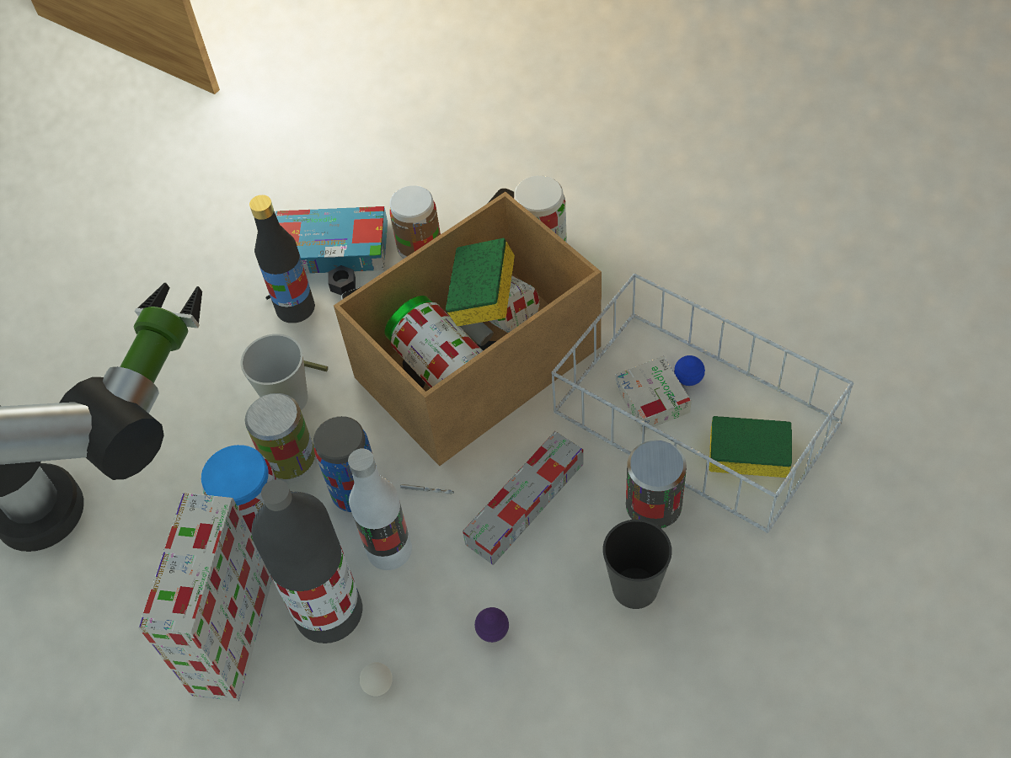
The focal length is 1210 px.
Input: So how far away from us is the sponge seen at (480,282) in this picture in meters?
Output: 1.6 m
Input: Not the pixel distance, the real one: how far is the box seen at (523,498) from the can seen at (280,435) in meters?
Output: 0.3 m
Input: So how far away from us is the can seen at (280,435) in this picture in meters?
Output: 1.6 m
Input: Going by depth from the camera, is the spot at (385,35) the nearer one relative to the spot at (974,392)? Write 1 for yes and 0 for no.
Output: 0
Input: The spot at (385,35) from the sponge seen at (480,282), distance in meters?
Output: 0.8 m
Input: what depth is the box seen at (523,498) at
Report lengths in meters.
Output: 1.6 m
